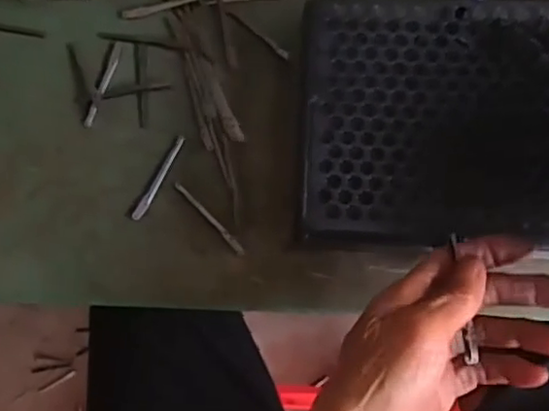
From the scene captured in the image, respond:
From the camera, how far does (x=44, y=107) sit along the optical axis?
45.5 cm

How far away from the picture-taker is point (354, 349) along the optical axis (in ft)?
0.951

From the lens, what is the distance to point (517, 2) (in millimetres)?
403

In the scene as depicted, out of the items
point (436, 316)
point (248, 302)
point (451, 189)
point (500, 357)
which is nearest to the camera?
point (436, 316)

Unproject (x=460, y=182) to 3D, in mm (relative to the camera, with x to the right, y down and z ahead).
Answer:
(106, -12, 378)

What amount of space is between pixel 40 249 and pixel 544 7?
354 millimetres

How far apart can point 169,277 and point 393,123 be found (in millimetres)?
178

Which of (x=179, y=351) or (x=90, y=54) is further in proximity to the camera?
(x=179, y=351)

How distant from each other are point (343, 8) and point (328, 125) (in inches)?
3.06

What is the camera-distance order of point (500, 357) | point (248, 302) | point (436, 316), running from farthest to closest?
point (248, 302) → point (500, 357) → point (436, 316)

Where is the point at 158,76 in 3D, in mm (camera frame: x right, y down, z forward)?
(-84, -93, 457)

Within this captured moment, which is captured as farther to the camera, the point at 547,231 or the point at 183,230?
the point at 183,230

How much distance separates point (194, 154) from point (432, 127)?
0.525ft

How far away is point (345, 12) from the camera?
0.398 metres

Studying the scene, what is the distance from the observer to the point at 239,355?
0.535 metres

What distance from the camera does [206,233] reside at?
1.415ft

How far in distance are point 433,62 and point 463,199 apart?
0.275 feet

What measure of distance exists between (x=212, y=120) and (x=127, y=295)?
137 millimetres

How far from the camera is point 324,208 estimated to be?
36.6 cm

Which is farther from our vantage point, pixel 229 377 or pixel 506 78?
pixel 229 377

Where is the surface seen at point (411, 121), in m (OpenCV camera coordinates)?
(0.078, -0.047, 0.381)

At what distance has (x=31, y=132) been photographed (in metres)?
0.451

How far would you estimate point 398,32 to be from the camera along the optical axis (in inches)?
15.61
